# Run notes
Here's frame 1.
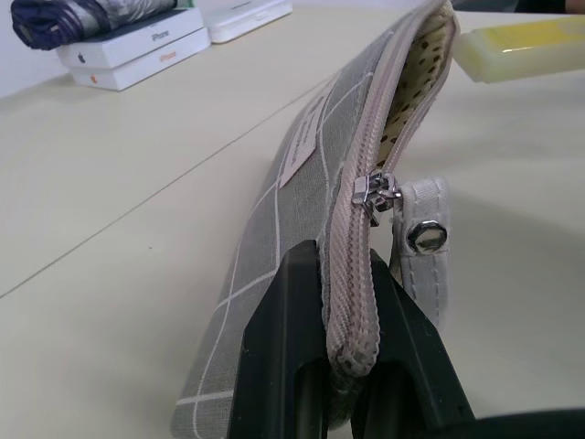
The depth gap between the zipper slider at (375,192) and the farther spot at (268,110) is two hundred seventy-eight millimetres.
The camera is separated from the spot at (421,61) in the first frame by one hundred fifteen millimetres.
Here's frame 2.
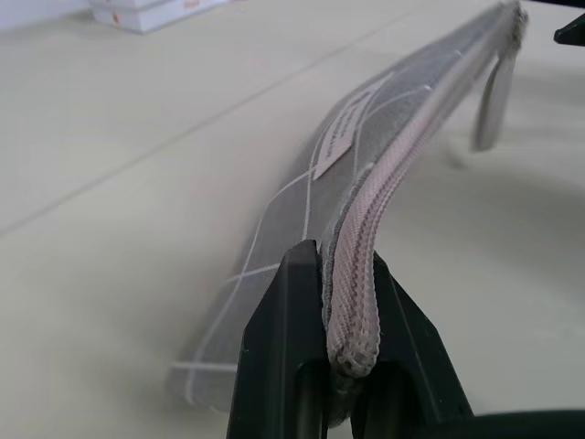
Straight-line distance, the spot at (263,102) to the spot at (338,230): two hundred sixty-nine millimetres.
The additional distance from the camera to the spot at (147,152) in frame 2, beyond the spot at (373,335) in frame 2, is two hundred eleven millimetres.
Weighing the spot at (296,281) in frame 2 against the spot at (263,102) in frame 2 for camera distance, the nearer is the spot at (296,281) in frame 2.
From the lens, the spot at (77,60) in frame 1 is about four hundred sixty-four millimetres away.
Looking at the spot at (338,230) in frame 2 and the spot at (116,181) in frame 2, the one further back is the spot at (116,181) in frame 2.
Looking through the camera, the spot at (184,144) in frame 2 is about two hundred seventy-five millimetres away.
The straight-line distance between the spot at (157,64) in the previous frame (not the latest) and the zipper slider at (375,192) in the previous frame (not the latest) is five hundred twelve millimetres.
